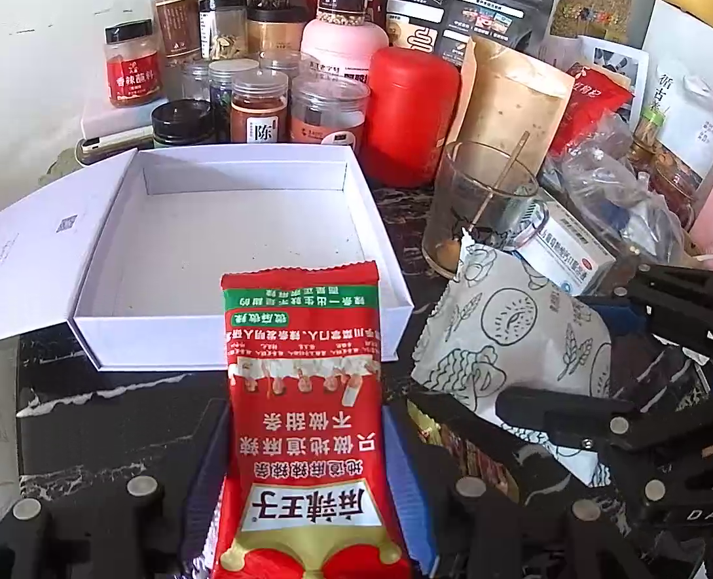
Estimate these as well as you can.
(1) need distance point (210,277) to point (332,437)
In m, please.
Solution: 0.249 m
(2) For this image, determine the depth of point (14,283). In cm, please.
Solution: 23.8 cm
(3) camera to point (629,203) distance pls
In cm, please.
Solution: 33.2 cm
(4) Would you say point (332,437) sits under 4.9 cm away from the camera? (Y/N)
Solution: N
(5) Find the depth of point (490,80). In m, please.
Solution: 0.394 m
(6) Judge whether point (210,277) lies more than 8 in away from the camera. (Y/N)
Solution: Y
